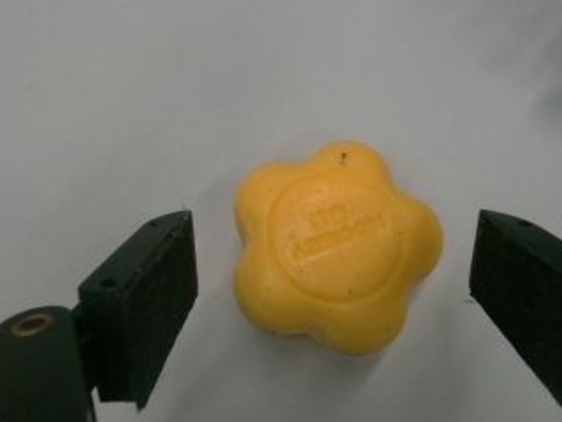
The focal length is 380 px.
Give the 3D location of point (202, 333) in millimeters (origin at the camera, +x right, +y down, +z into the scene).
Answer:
(-26, 41, 130)

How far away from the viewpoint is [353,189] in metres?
0.109

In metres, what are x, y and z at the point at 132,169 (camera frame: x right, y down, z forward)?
(-0.058, -0.016, 0.150)

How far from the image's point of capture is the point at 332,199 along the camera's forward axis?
10.8 cm

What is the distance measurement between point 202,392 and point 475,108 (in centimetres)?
15.1

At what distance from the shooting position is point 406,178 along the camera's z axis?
14.6 cm

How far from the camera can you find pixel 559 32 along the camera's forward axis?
0.168 meters

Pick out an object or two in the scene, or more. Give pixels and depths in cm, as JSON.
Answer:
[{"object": "yellow soap", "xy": [339, 247], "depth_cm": 10.3}]

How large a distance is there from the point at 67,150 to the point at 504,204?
0.173 metres

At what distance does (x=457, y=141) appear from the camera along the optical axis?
15.1 centimetres

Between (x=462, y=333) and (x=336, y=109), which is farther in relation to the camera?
(x=336, y=109)

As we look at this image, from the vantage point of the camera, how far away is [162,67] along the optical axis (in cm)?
16.6

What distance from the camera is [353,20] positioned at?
17.3cm

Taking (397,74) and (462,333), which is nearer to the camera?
(462,333)

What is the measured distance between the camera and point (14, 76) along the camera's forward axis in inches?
6.55

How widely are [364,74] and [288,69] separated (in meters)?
0.033

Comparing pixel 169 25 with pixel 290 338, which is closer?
pixel 290 338

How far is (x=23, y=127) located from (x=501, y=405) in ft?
0.674
